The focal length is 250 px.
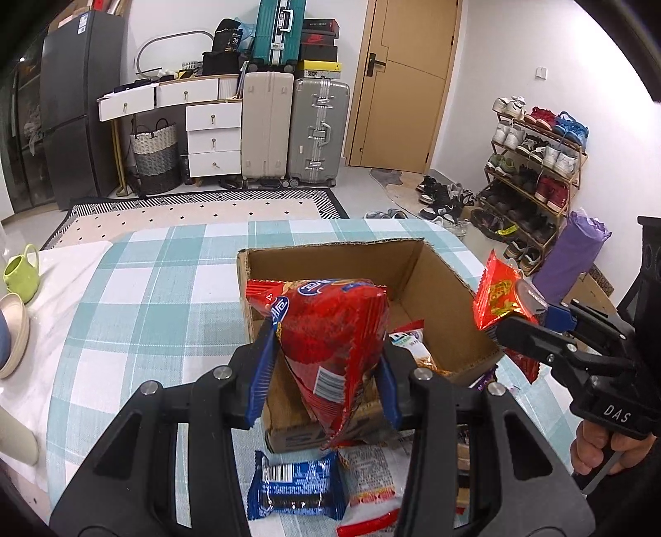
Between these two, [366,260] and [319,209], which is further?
[319,209]

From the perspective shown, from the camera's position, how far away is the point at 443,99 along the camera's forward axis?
2.662 metres

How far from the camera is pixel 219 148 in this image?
1753mm

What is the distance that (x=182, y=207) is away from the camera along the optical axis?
1625mm

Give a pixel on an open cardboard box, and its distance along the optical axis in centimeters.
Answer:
(339, 264), 32.6 centimeters

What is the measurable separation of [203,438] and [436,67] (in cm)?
375.6

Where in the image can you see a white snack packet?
[412, 343]

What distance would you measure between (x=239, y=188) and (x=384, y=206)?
1.211m

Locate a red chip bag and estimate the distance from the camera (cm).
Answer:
(331, 343), 8.6 cm

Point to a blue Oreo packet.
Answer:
(296, 485)

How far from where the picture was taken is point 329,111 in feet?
5.615

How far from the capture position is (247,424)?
0.060 metres

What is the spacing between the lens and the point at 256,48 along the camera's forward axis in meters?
1.367

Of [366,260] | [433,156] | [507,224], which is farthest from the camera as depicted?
[433,156]

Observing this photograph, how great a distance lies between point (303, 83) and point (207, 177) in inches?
46.66

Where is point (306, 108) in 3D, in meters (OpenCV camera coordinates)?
(-0.126, -1.126, 1.665)

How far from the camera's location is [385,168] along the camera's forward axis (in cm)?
316.8

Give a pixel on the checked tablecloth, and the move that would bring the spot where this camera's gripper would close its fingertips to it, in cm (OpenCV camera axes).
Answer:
(157, 298), offset (-28.5, 3.5, 23.5)

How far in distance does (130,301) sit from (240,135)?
1732mm

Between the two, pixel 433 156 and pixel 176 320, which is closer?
pixel 176 320

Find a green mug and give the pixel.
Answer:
(23, 272)

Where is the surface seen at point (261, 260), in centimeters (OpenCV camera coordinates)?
(-7.3, 0.3, 29.5)

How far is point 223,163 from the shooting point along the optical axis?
183.9 cm
